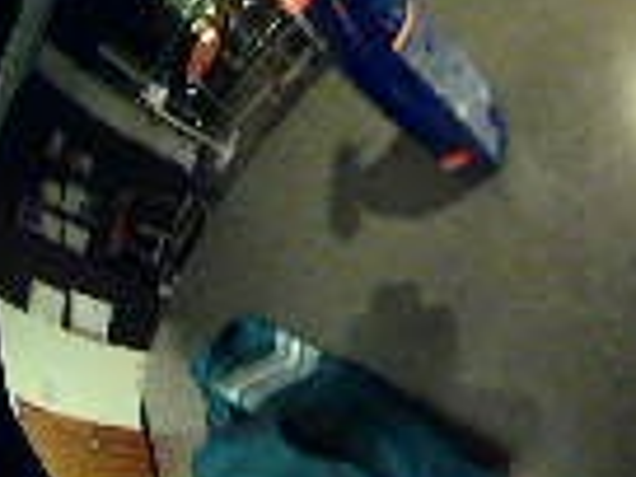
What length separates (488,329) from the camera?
0.654ft

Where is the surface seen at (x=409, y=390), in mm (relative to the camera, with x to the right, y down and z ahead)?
(55, 106, 237)

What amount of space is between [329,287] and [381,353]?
83 mm

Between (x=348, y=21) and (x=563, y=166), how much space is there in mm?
156

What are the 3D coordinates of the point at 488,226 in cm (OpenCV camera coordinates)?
(10.9, -0.7, 21.7)

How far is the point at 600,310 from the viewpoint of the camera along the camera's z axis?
14.5 centimetres

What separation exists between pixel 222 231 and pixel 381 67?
1.428 feet

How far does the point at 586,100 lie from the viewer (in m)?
0.178

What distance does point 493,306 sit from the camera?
0.200 meters

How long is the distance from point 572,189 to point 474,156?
0.067 metres

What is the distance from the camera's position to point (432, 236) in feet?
0.826

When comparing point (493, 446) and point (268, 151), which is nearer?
point (493, 446)

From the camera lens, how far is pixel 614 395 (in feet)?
0.423

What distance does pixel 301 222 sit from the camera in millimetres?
391

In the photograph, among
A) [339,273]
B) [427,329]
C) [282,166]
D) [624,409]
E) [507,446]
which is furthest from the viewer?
[282,166]

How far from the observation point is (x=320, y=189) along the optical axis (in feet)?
1.250

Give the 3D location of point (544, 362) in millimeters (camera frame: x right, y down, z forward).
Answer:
(118, 74, 166)

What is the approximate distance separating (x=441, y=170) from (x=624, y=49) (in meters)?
0.170

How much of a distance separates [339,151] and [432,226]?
0.522 ft

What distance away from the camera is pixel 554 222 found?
0.180m

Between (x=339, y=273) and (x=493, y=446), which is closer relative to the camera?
(x=493, y=446)

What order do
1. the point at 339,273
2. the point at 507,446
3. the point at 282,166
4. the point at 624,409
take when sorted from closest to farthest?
the point at 624,409 → the point at 507,446 → the point at 339,273 → the point at 282,166

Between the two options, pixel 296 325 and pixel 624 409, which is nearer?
pixel 624 409
